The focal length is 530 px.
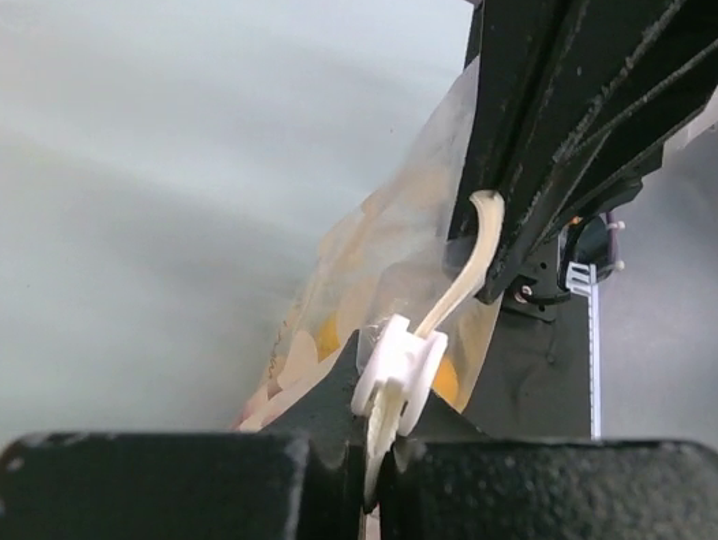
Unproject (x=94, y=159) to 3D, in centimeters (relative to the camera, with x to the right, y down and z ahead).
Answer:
(-17.8, -7.5, 36.3)

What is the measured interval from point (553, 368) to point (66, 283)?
0.344 m

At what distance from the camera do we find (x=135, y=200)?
0.360 m

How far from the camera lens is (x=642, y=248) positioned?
50.6 centimetres

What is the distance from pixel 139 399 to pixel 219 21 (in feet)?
1.028

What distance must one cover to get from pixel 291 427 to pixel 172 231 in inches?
11.95

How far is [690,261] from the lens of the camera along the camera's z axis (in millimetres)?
521

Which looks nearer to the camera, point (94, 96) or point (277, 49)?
point (94, 96)

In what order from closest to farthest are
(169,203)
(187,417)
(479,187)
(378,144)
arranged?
(479,187), (187,417), (169,203), (378,144)

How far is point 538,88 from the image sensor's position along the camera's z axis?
0.340ft

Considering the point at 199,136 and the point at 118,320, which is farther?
the point at 199,136

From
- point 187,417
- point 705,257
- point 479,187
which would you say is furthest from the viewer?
point 705,257

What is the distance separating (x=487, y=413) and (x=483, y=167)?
29.5cm

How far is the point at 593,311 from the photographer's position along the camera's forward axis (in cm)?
44.5

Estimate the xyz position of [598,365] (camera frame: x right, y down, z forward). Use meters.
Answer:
(0.195, 0.077, 0.426)

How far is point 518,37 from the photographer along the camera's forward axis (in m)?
0.102

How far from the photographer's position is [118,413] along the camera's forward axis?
30.4 centimetres

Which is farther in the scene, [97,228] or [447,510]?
[97,228]

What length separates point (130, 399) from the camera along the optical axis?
0.309 metres

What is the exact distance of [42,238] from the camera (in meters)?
0.330

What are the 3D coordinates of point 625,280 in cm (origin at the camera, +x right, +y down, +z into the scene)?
(24.4, 0.9, 47.9)

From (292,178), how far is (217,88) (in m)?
0.094
